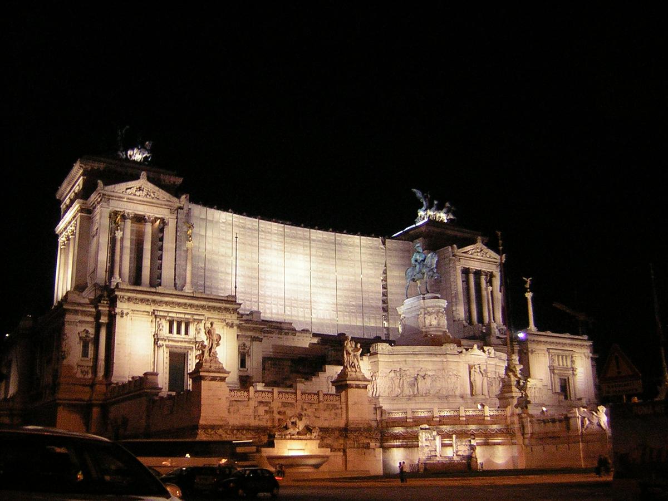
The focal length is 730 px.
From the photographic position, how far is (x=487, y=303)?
7975 centimetres

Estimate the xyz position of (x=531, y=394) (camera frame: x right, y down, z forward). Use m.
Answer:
(15.93, 11.58, 58.78)

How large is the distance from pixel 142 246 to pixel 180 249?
4593 mm

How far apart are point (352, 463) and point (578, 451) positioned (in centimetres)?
1175

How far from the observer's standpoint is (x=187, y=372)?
2138 inches

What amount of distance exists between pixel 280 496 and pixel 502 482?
9.60m

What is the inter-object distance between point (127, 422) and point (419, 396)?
20044 millimetres

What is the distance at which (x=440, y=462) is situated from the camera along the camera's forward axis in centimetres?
3803

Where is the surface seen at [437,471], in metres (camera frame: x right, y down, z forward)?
(5.33, 11.33, 37.50)

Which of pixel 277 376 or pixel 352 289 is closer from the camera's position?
pixel 277 376

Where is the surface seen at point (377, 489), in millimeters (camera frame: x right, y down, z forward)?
(1561, 8650, 26422)

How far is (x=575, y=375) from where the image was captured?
71812 mm

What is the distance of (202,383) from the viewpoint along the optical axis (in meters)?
35.2

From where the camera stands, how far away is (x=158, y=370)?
53.0m

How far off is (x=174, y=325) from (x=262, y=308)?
18142mm

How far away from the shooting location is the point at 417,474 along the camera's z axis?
117 ft

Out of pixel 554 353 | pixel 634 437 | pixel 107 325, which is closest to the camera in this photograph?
pixel 634 437

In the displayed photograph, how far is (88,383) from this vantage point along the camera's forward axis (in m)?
50.4

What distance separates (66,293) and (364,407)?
84.7 feet

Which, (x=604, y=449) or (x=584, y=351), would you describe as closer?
(x=604, y=449)

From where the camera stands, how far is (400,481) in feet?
100

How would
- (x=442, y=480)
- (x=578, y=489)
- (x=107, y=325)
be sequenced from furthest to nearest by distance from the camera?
(x=107, y=325), (x=442, y=480), (x=578, y=489)
